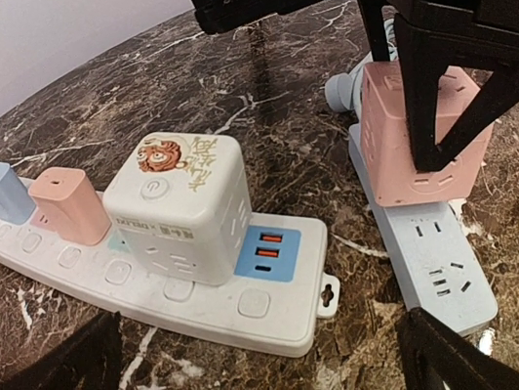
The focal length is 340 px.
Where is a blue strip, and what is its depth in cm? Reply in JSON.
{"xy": [436, 263], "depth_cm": 16.0}
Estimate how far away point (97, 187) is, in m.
0.281
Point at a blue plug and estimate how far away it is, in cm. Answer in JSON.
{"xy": [2, 190], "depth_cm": 19.4}
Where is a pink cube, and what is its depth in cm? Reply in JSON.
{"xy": [389, 148], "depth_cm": 14.7}
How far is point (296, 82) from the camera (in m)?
0.371
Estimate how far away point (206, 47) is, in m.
0.484
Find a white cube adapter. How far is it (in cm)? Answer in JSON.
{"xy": [182, 204], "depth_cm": 13.3}
